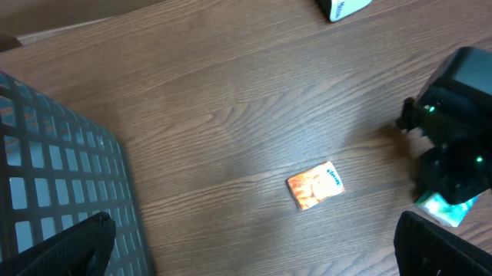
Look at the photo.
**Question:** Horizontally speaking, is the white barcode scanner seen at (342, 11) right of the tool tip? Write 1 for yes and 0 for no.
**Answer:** 1

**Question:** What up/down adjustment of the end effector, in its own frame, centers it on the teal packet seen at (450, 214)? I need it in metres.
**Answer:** In the gripper's frame, the vertical correction needed to align with the teal packet seen at (450, 214) is 0.173 metres down.

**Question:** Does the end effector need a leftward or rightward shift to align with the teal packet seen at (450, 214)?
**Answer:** Easy: right.

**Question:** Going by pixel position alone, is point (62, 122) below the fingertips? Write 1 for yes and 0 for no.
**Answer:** 0.

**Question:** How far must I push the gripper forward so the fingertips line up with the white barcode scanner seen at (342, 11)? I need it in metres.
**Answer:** The white barcode scanner seen at (342, 11) is 0.409 metres ahead.

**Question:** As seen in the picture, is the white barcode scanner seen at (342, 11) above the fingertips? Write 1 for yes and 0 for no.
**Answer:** 1.

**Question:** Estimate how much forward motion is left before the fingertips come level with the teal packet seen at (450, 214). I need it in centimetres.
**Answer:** 19.1 centimetres or so.

